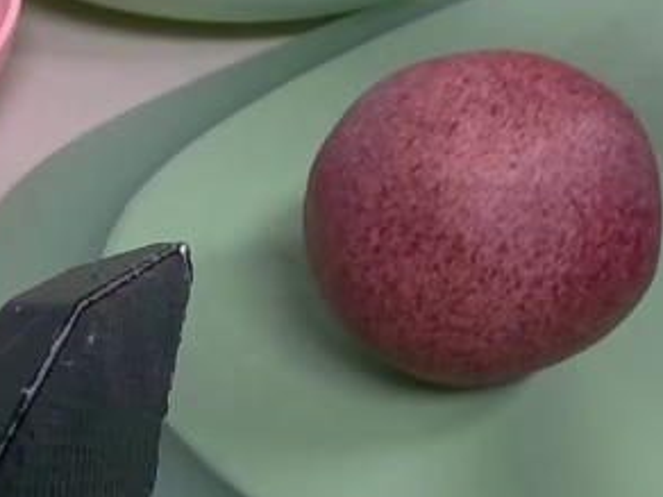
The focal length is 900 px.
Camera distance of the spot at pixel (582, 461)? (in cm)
about 15.8 cm
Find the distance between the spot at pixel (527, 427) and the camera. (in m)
about 0.164 m
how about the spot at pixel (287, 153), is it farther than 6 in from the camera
yes
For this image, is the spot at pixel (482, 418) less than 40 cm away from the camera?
yes
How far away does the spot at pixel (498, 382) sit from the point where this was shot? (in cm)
about 15.9 cm
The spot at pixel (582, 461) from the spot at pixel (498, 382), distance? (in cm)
about 2.1 cm
